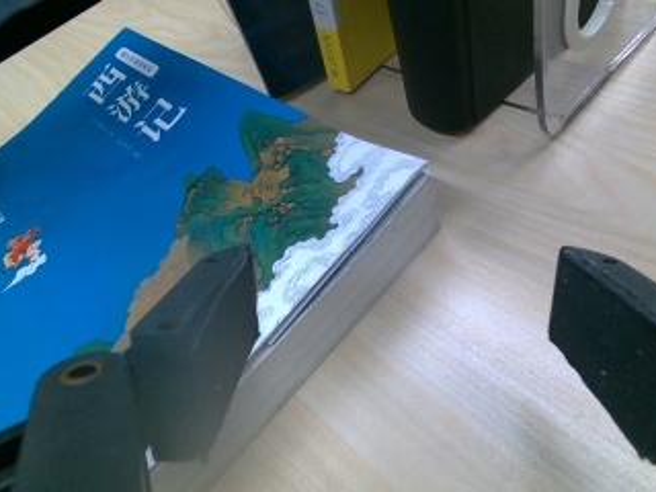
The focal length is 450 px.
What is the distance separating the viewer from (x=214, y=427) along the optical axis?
7.8cm

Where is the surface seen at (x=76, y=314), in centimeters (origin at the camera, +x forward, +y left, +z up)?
(17.2, 9.2, -2.5)

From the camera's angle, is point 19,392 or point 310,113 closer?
point 19,392

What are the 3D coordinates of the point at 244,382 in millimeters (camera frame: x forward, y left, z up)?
(135, 24, -41)

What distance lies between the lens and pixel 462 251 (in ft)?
0.563

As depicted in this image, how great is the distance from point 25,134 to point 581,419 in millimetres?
312

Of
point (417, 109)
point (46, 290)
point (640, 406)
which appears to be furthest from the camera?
point (417, 109)

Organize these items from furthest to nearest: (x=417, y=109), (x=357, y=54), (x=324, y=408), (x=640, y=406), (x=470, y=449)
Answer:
1. (x=357, y=54)
2. (x=417, y=109)
3. (x=324, y=408)
4. (x=470, y=449)
5. (x=640, y=406)

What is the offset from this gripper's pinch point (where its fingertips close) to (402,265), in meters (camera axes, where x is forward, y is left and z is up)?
(0.060, -0.011, -0.001)

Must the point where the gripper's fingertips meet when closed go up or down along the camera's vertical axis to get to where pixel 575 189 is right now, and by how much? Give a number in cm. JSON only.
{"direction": "up", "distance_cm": 2.9}

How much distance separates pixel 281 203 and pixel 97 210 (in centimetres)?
9.4

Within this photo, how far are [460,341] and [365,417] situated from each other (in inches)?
1.61

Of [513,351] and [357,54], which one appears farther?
[357,54]

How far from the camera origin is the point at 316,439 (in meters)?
0.147

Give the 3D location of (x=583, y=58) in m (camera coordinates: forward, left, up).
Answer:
(0.213, -0.128, 0.094)

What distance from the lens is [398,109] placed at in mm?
234

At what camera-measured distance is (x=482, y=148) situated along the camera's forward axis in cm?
19.9

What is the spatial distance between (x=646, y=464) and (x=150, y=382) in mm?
128

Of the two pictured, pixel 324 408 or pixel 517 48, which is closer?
pixel 324 408

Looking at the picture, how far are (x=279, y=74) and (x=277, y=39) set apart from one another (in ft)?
0.065

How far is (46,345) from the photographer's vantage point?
6.59 inches

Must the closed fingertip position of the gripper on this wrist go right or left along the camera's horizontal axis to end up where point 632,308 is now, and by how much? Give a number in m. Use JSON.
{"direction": "right", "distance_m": 0.032}

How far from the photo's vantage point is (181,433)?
0.237 ft

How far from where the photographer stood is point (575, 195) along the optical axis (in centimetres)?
16.9

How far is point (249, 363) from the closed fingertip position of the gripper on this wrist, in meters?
0.055

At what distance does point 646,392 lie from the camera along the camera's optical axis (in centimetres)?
6.8

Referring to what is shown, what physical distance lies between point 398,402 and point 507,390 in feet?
0.115
